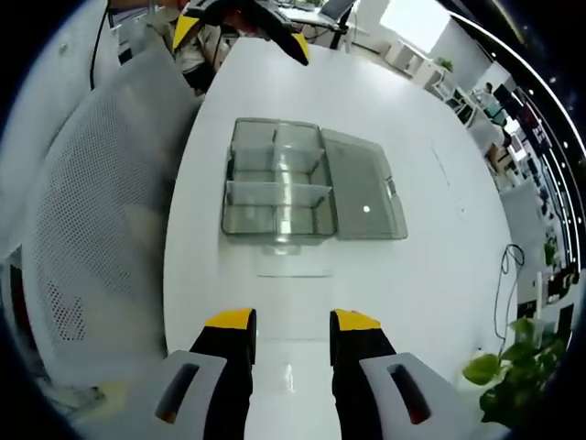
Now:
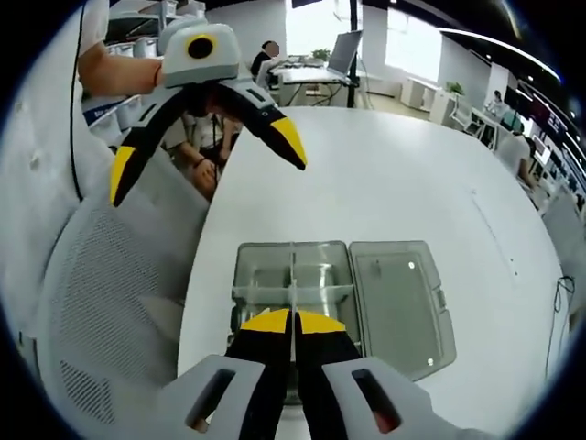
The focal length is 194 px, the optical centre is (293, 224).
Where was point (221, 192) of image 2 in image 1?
[211, 94]
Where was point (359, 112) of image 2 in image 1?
[341, 54]
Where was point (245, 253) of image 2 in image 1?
[240, 126]
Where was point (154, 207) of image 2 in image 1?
[158, 97]
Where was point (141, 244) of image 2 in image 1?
[143, 125]
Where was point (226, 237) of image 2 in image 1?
[217, 124]
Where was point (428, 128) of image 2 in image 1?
[407, 85]
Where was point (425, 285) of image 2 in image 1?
[378, 174]
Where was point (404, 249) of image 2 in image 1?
[362, 145]
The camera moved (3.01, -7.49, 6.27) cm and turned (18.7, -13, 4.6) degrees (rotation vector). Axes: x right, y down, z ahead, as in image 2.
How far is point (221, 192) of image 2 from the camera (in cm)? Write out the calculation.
Match in image 1: (211, 94)
Lens distortion: too large to triangulate
Estimated depth ≈ 32.6 cm
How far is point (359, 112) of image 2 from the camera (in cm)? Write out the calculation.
Match in image 1: (341, 54)
Lens distortion: too large to triangulate
Estimated depth ≈ 60.1 cm
